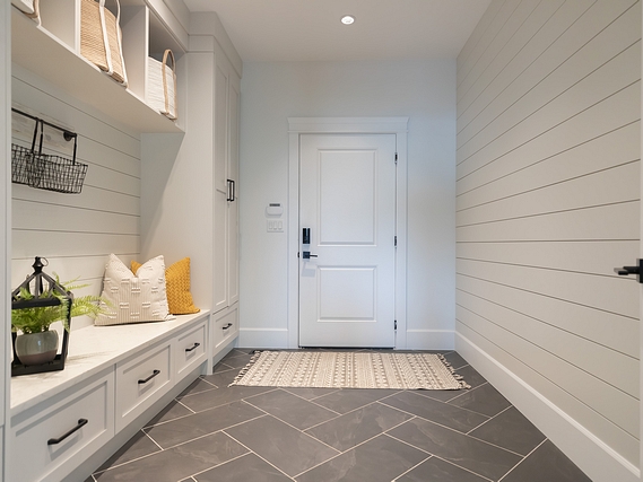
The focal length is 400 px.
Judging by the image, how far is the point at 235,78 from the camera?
3.55m

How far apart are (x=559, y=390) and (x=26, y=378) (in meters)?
2.26

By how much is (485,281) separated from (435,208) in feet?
3.25

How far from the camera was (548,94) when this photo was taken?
6.51ft

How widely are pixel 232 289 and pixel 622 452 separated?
110 inches

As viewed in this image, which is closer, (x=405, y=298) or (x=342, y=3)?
(x=342, y=3)

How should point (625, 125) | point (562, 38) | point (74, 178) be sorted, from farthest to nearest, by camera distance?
point (74, 178) > point (562, 38) > point (625, 125)

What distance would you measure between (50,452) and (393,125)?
3287mm

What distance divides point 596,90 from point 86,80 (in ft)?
7.78

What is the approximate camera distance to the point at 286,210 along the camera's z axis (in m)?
3.72

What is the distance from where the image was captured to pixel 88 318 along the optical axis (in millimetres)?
2373

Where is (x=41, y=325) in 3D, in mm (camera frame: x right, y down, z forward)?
(-1071, 324, 1551)

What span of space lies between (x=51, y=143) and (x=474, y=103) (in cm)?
289

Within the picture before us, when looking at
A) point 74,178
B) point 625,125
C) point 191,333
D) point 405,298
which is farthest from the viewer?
point 405,298

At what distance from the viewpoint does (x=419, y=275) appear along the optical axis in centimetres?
365

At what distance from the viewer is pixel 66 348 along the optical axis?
159 centimetres

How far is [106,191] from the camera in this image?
2.59 meters

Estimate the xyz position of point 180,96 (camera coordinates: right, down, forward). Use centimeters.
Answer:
(-104, -106, 294)

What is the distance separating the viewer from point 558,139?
74.1 inches

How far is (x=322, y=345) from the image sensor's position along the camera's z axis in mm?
3703

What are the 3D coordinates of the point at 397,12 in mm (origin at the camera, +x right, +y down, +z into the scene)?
(562, -1689, 2910)

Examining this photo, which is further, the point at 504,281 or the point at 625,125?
the point at 504,281
